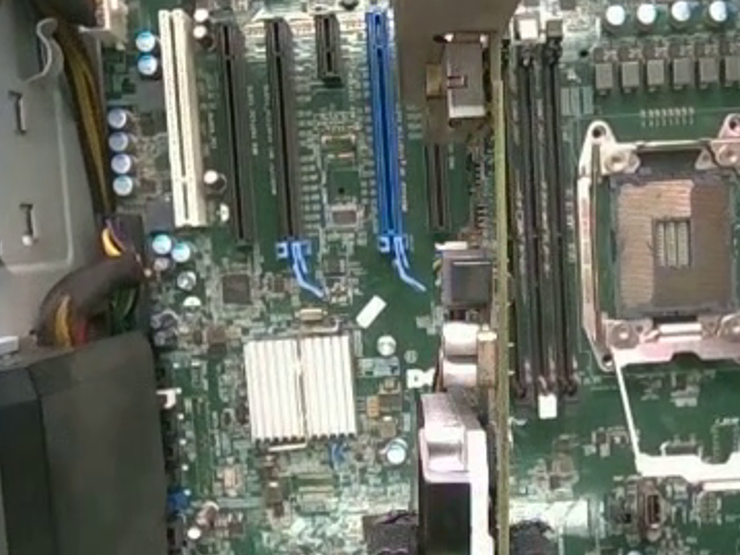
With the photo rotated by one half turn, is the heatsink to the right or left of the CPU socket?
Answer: right
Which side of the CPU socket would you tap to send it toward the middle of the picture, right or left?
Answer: right
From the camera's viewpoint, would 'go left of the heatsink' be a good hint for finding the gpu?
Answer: no
